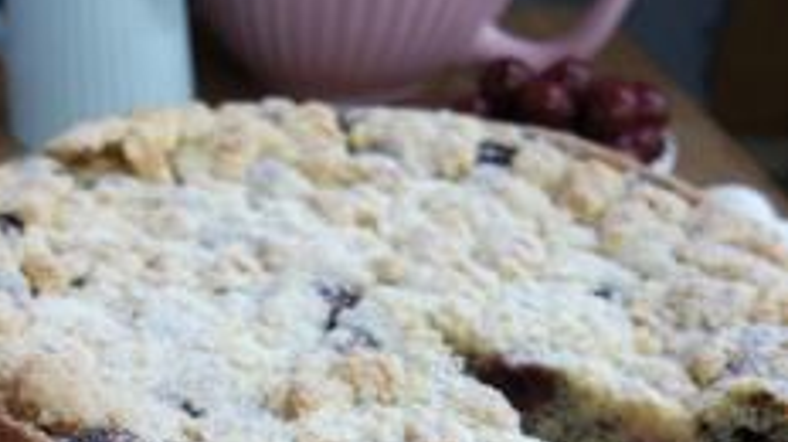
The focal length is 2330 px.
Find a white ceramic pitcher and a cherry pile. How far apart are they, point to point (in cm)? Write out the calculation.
White ceramic pitcher: pixel (79, 1), depth ≈ 101.8 cm
Cherry pile: pixel (575, 103), depth ≈ 100.8 cm
Offset in the image plane ≈ 22.0 cm
Depth offset = 101.8 − 100.8 = 1.0 cm
Straight-line distance = √(offset in the image plane² + depth offset²) = √(22.0² + 1.0²) = 22.0 cm
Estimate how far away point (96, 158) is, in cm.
90.4
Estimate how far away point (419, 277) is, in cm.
85.0
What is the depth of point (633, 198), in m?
0.89
